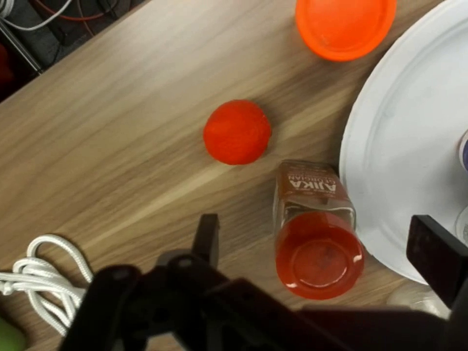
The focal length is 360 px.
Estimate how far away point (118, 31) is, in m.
0.248
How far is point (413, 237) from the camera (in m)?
0.154
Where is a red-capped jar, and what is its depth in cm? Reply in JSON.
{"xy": [316, 231], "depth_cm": 17.2}
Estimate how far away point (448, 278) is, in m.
0.129
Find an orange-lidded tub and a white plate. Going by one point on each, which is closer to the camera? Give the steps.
Orange-lidded tub: at (345, 26), depth ~ 18.9 cm
White plate: at (386, 146), depth ~ 25.9 cm
Comparison: 18.9 < 25.9
Closer to the camera: orange-lidded tub
